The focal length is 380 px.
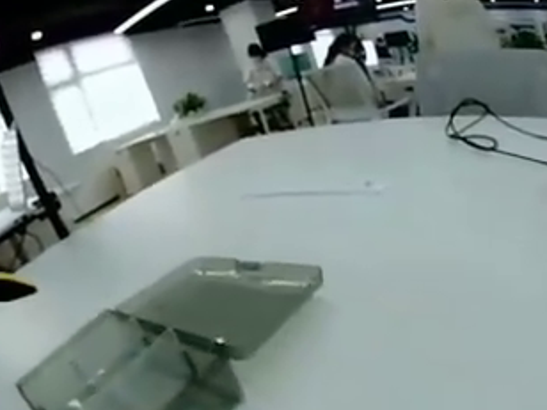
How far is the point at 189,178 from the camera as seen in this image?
3.331 ft

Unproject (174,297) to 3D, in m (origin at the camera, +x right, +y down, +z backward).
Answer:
(-0.094, 0.086, -0.342)

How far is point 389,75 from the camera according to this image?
8.675ft

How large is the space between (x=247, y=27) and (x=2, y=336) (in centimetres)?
582.4

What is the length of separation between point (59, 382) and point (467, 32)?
7.664ft

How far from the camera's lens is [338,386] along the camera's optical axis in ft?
0.72

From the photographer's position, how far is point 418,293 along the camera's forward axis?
0.29 metres

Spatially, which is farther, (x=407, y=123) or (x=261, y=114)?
(x=261, y=114)

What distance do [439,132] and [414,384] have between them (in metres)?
0.74

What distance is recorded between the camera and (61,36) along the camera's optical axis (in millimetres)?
4337

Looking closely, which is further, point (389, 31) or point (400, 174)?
point (389, 31)

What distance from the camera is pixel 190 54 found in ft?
19.53

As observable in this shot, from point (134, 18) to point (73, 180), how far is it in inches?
100.04

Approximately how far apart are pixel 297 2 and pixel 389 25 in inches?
128.68

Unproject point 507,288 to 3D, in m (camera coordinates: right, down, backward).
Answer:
(0.195, 0.056, -0.264)

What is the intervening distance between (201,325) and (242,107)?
11.980ft

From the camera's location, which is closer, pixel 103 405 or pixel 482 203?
pixel 103 405

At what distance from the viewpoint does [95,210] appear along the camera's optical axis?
15.474 ft

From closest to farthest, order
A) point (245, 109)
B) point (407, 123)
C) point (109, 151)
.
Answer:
point (407, 123), point (245, 109), point (109, 151)

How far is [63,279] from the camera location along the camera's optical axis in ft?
1.87

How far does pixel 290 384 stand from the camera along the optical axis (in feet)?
0.77

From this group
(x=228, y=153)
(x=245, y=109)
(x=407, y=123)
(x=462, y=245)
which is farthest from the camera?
(x=245, y=109)

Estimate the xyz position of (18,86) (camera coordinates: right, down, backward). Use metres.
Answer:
(-3.202, -1.797, -3.973)
